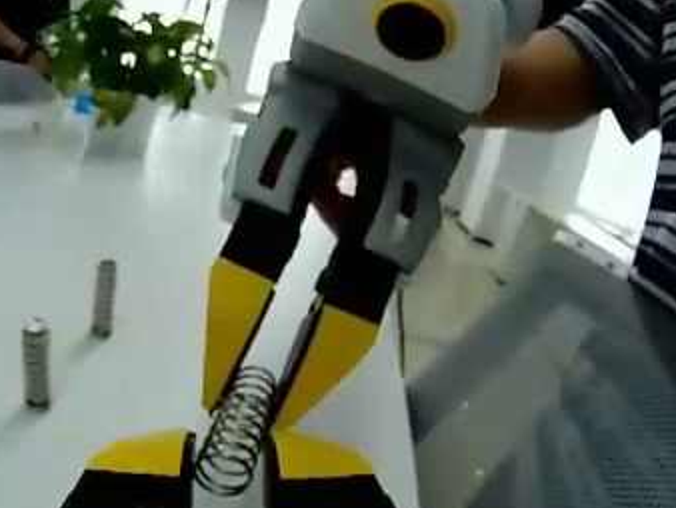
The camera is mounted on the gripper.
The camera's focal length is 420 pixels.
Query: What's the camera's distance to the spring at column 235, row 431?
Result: About 11.6 cm.
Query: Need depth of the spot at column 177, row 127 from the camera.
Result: About 126.4 cm.
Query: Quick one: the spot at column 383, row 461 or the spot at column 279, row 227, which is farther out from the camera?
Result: The spot at column 383, row 461.
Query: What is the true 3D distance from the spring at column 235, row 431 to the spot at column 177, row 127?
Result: About 133.3 cm.
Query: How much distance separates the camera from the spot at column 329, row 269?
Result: About 14.6 cm.
